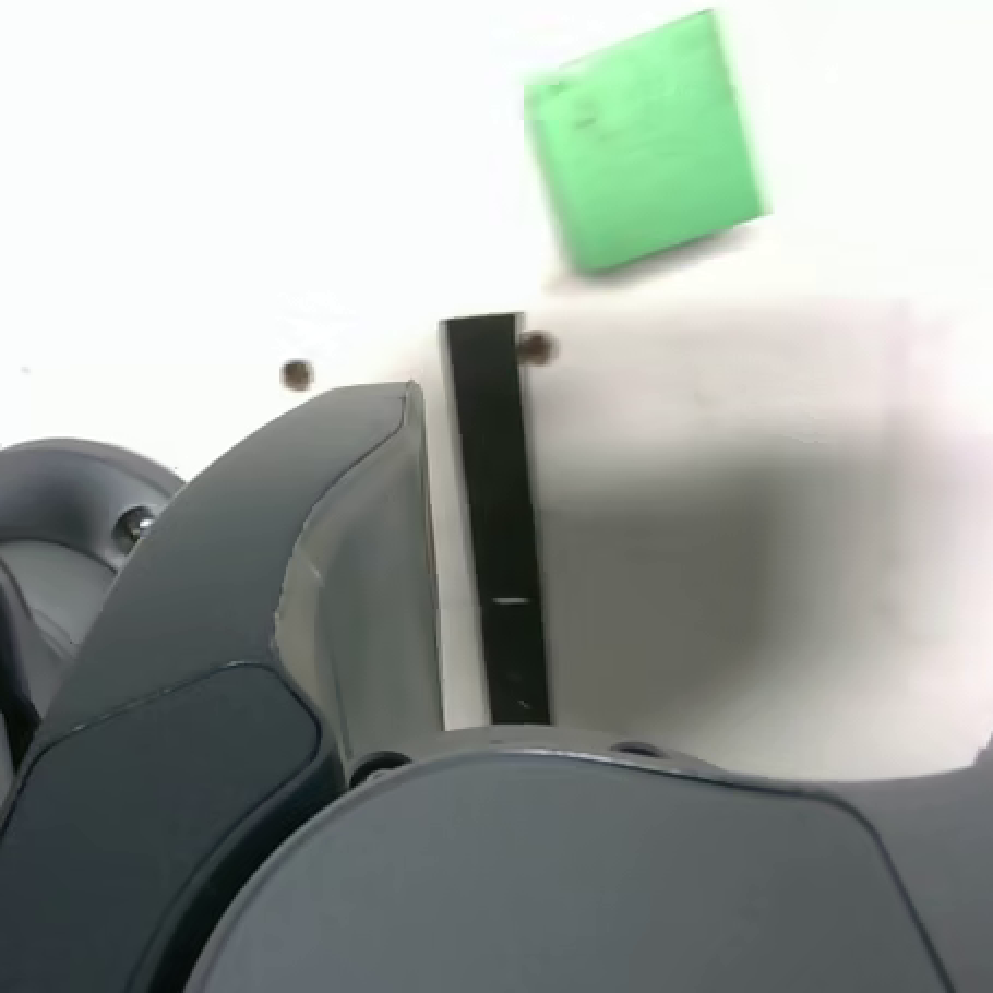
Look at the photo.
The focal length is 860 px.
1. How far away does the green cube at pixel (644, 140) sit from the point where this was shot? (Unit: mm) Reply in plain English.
The distance between the lens and the green cube at pixel (644, 140) is 165mm.
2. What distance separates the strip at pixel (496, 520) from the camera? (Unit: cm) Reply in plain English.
From the viewpoint of this photo, the strip at pixel (496, 520) is 23.6cm away.
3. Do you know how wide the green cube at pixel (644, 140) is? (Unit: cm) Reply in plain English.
The physical width of the green cube at pixel (644, 140) comes out to 3.9cm.
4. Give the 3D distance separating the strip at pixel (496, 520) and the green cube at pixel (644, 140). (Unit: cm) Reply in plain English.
The actual distance between the strip at pixel (496, 520) and the green cube at pixel (644, 140) is close to 10.8cm.
